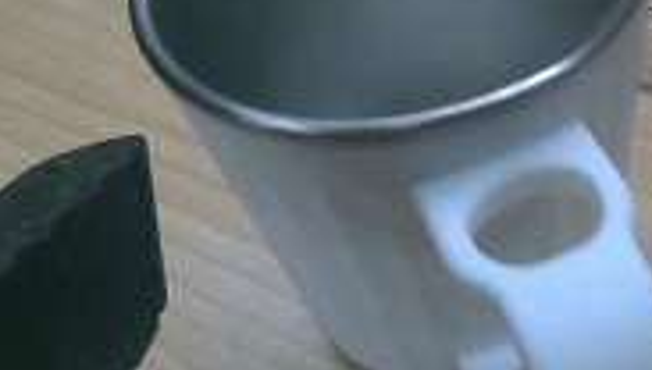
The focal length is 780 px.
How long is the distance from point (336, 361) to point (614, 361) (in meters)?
0.109

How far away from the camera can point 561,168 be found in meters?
0.103

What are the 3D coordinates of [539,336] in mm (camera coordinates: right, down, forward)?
(26, 18, 93)

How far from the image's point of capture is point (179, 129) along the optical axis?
252 mm

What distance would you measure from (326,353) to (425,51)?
3.06 inches

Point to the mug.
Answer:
[404, 65]

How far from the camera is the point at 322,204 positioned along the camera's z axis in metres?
0.116

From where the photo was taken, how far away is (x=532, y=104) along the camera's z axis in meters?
0.099

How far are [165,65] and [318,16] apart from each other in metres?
0.065

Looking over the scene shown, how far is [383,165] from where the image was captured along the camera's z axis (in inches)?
4.08

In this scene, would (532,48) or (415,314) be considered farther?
(532,48)

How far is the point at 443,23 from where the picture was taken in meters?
0.175

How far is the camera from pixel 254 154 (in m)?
0.111

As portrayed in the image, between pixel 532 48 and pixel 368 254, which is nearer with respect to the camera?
pixel 368 254

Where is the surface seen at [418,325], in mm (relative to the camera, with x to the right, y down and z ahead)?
(18, 26, 147)

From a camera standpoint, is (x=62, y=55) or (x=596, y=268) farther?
(x=62, y=55)

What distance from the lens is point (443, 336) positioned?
0.149 meters
